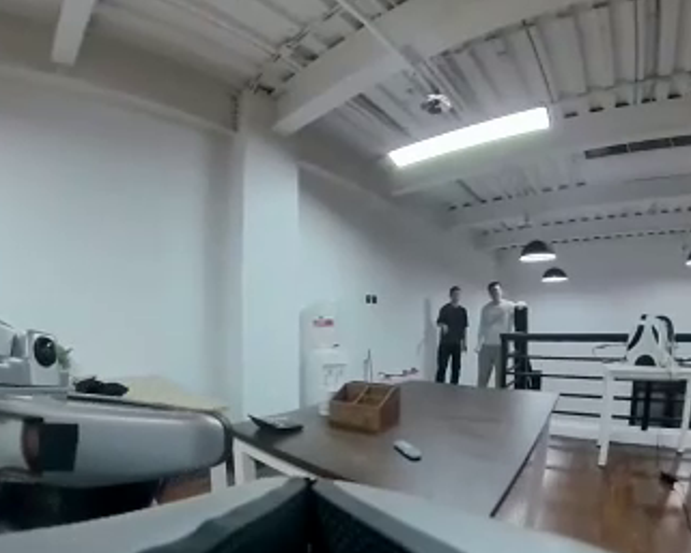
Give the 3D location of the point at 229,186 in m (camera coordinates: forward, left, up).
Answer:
(2.466, 0.901, 0.733)

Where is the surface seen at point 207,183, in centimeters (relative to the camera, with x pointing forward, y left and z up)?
(233.8, 102.9, 72.8)

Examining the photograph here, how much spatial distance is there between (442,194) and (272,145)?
321.0cm

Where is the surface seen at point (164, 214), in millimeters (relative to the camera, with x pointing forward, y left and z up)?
(2057, 1234, 463)

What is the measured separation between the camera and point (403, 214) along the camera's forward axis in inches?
176.01

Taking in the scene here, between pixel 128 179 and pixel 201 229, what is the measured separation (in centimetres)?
62.1

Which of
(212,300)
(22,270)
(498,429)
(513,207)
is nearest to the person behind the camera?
(498,429)

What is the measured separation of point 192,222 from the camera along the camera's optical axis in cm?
221.3

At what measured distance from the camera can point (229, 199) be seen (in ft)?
7.993

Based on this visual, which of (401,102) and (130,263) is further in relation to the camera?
(401,102)

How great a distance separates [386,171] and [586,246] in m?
3.976

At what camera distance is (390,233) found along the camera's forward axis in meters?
4.182

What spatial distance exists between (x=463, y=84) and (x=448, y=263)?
3.292 m

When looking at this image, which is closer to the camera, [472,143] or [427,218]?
[472,143]

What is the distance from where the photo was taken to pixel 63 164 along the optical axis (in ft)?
5.101

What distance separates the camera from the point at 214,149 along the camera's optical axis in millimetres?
2401

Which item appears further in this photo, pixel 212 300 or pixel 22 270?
pixel 212 300

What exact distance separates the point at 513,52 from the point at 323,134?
1872mm

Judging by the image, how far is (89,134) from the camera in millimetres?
1685

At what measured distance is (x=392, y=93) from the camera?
2.705 m

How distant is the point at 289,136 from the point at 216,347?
1.849 m

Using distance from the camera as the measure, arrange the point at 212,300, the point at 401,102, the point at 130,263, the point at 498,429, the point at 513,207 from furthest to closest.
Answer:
the point at 513,207, the point at 401,102, the point at 212,300, the point at 130,263, the point at 498,429

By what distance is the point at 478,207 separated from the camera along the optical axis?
529.3cm
